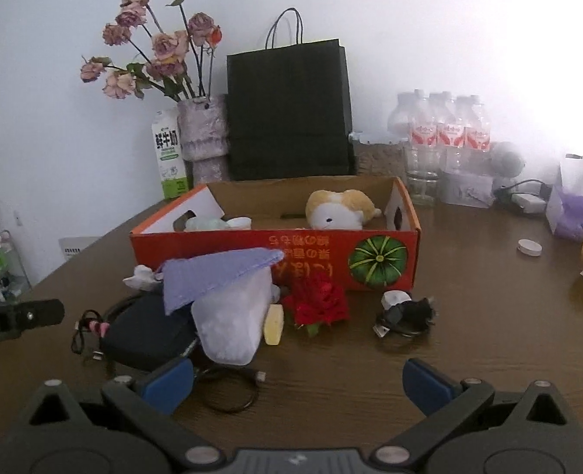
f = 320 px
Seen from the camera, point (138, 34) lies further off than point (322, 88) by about 14.6 cm.
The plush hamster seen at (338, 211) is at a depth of 42.1 cm.
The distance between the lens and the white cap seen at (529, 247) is 38.0 cm.
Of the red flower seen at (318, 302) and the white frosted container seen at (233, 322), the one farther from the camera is the red flower.
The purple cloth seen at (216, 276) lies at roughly 23.8 cm from the camera.
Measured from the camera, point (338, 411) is 20.0 cm away.
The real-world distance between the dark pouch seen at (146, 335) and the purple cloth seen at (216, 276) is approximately 7.2 cm.
